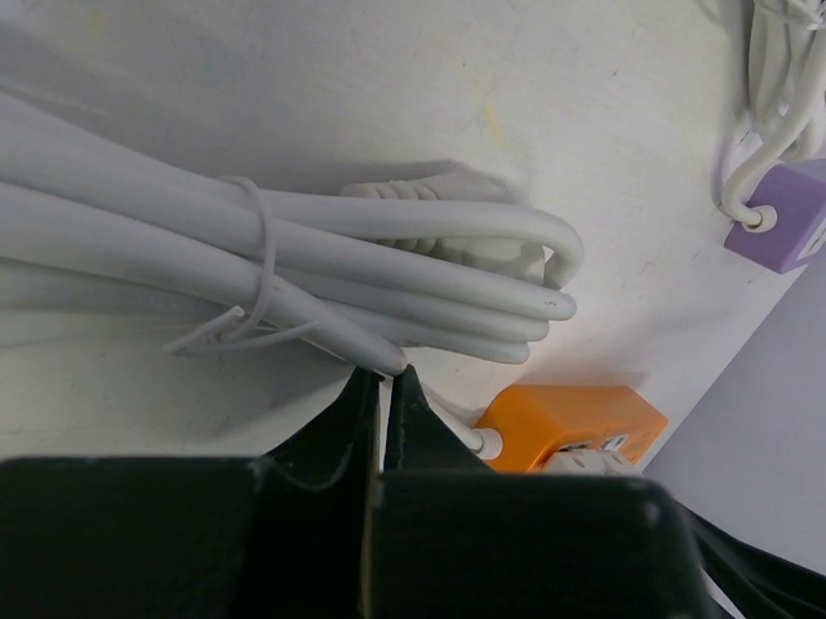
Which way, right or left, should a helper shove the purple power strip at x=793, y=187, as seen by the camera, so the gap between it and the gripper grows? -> Right
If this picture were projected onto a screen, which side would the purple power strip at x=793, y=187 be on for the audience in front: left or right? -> Right
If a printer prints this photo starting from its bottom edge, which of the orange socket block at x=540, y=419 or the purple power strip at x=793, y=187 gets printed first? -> The orange socket block
